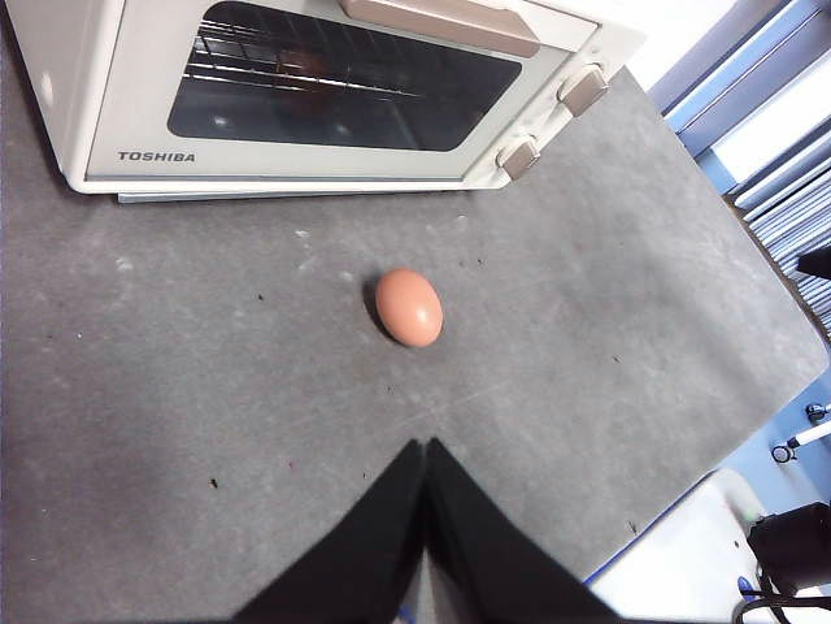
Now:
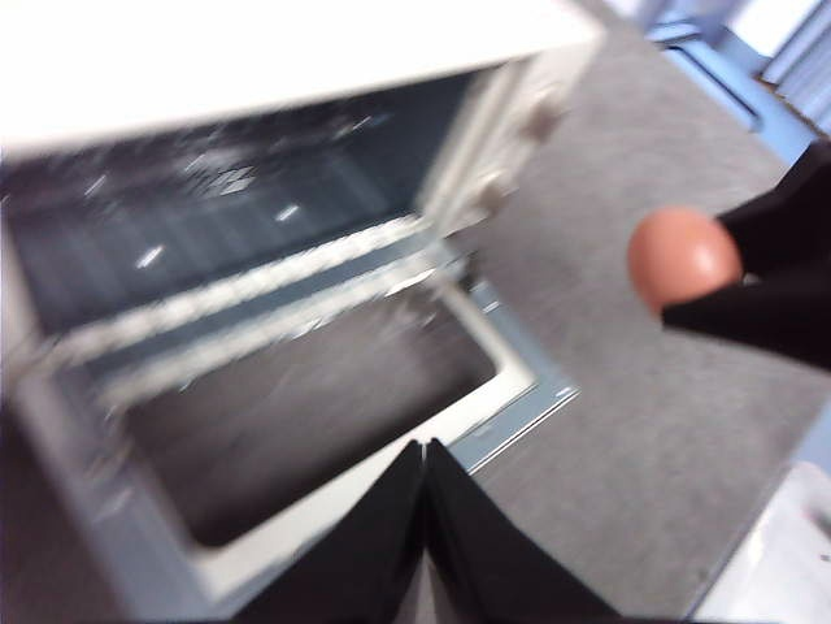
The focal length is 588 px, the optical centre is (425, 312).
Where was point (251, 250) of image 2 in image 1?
hidden
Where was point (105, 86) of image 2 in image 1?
out of view
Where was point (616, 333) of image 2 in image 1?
[591, 319]
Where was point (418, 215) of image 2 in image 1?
[453, 156]
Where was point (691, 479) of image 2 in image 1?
[634, 450]
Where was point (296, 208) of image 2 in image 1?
[344, 128]
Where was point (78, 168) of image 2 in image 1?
hidden
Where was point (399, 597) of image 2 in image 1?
on the gripper
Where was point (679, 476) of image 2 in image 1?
[625, 445]
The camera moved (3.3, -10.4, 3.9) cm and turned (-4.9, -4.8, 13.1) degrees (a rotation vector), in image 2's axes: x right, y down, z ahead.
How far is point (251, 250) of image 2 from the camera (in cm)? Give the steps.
In image 1: hidden, so can't triangulate
Depth ≈ 40.9 cm
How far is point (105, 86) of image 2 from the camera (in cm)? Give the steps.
In image 1: out of view, so can't triangulate
Depth ≈ 19.5 cm
